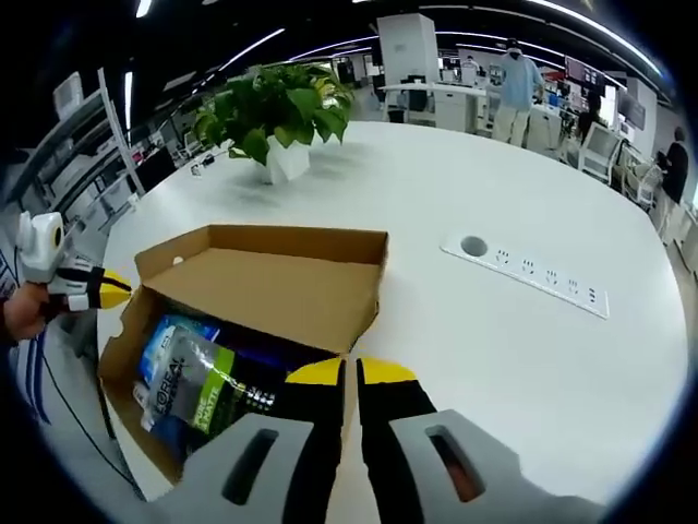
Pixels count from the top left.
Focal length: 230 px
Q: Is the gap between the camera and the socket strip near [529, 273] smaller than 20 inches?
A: Yep
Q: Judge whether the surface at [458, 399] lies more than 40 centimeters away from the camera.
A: Nope
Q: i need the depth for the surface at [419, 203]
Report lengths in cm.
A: About 38.0 centimeters
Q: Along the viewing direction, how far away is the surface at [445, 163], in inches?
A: About 19.1 inches
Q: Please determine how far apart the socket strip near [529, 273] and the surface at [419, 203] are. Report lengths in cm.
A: About 21.8 centimeters
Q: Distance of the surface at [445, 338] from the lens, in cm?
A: About 21.3 centimeters
